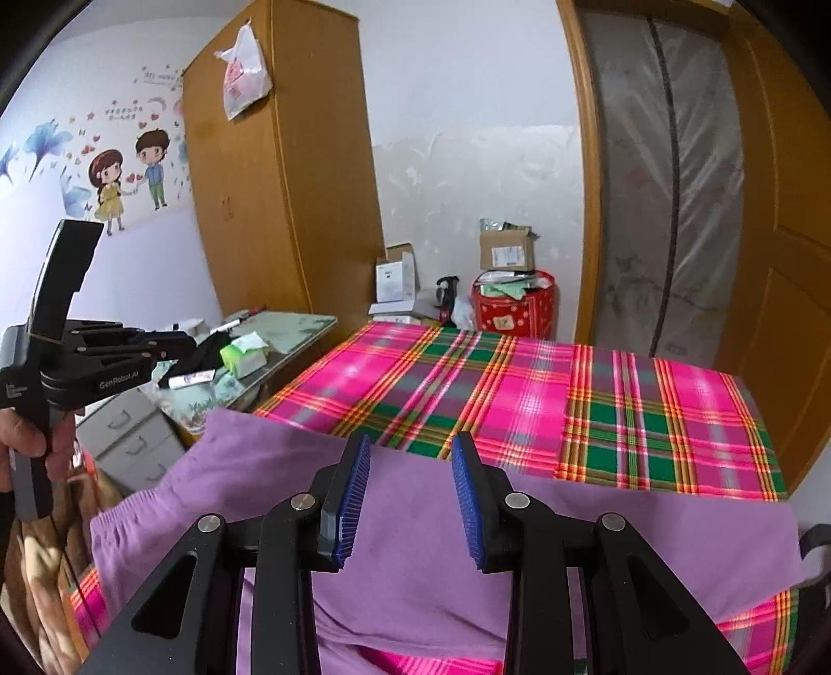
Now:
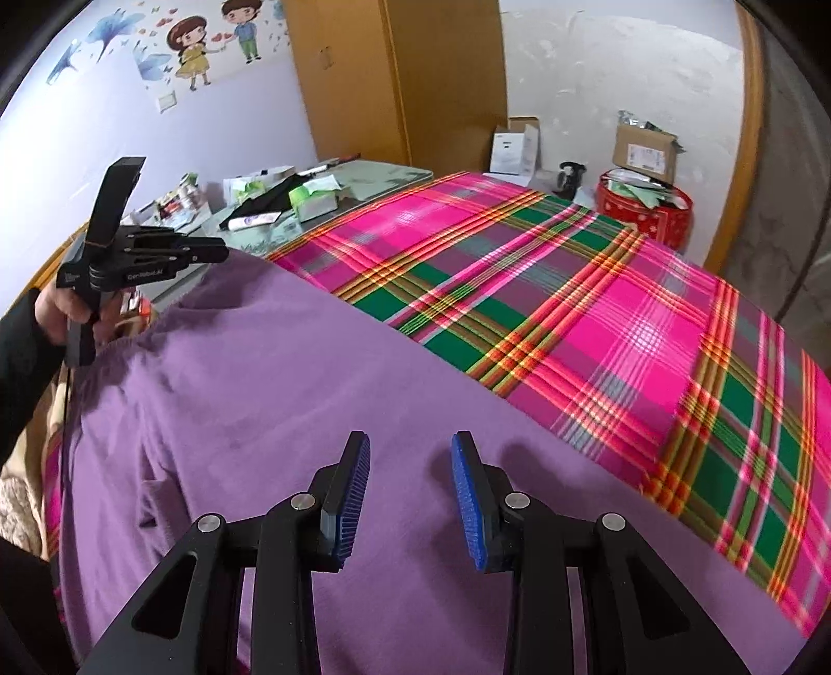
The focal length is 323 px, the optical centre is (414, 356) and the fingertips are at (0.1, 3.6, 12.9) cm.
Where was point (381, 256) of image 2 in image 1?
[348, 404]
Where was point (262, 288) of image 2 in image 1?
[275, 440]
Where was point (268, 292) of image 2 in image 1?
[281, 442]
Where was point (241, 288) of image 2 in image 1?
[257, 441]
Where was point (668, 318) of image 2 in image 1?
[543, 387]
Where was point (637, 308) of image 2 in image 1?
[521, 390]
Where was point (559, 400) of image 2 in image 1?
[492, 455]
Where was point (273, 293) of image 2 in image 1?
[287, 442]
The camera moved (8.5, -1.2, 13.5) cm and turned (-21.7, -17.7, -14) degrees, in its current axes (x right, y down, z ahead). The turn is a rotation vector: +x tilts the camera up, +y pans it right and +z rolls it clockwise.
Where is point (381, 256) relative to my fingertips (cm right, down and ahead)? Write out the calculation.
In image 1: (348, 404)
Lens distortion: small
Corrected for the turn = (348, 404) rotated by (21.7, 17.7, 14) degrees = (454, 275)
Parallax in x = 454 - 381 = 73 px
Pixels from centre = 454 - 414 = 40 px
Depth = (focal length · move right - pixels from centre · move ahead) / parallax = (323 · 8.5 - 40 · 13.5) / 73 = (2745.5 - 540) / 73 = 2205.5 / 73 = 30.2 cm
Right of the camera ≈ -3.2 cm
Down from the camera ≈ -9.7 cm
From the fingertips = (right, down, depth) - fingertips = (-3.2, -9.7, 30.2) - (0.1, 3.6, 12.9) = (-3.3, -13.3, 17.3) cm
Would the fingertips close on that exact spot? no
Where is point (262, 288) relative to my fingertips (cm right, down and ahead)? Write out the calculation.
In image 1: (275, 440)
Lens distortion: small
Corrected for the turn = (275, 440) rotated by (21.7, 17.7, 14) degrees = (383, 293)
Parallax in x = 383 - 262 = 121 px
Pixels from centre = 383 - 414 = -31 px
Depth = (focal length · move right - pixels from centre · move ahead) / parallax = (323 · 8.5 - (-31) · 13.5) / 121 = (2745.5 - (-418.5)) / 121 = 3164 / 121 = 26.1 cm
Right of the camera ≈ -13.5 cm
Down from the camera ≈ -6.0 cm
From the fingertips = (right, down, depth) - fingertips = (-13.5, -6.0, 26.1) - (0.1, 3.6, 12.9) = (-13.6, -9.6, 13.2) cm
Would the fingertips close on that exact spot? no
